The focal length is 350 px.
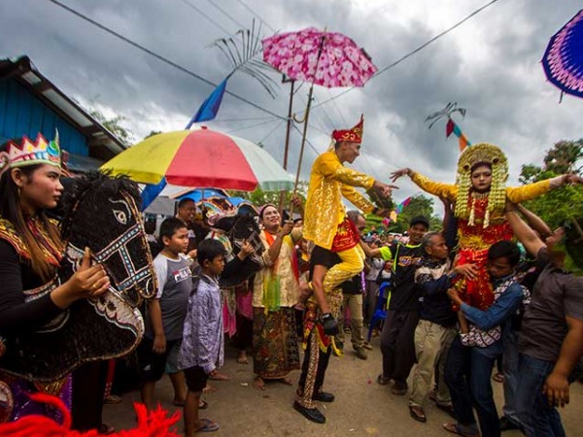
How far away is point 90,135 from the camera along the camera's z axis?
29.6 feet

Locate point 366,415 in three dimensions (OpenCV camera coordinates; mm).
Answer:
(789, 2061, 3685)

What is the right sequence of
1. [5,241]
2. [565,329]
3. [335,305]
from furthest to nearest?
[335,305] > [565,329] > [5,241]

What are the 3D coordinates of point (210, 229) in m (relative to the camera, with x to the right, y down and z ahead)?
(-1.31, 0.18, 5.70)

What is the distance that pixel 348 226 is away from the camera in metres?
3.41

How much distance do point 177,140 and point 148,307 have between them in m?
1.80

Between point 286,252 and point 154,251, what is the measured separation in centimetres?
157

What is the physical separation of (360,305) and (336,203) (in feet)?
8.58

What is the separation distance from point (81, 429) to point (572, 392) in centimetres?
571

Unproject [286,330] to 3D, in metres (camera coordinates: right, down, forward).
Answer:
(-0.06, 1.34, 4.19)

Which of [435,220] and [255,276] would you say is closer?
[255,276]

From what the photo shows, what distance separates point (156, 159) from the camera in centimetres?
364

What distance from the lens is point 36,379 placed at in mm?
1309

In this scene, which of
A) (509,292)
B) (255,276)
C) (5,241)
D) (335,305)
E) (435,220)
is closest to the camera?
(5,241)

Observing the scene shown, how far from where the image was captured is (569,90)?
248 cm

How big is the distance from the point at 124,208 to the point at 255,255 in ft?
9.50

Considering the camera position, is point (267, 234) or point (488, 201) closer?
point (488, 201)

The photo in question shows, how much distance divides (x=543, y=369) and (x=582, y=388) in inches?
135

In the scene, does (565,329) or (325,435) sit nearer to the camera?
(565,329)

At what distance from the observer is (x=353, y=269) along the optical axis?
3.33 m

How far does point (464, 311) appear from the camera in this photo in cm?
308

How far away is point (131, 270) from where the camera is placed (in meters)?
1.35

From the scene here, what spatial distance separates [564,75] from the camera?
97.8 inches
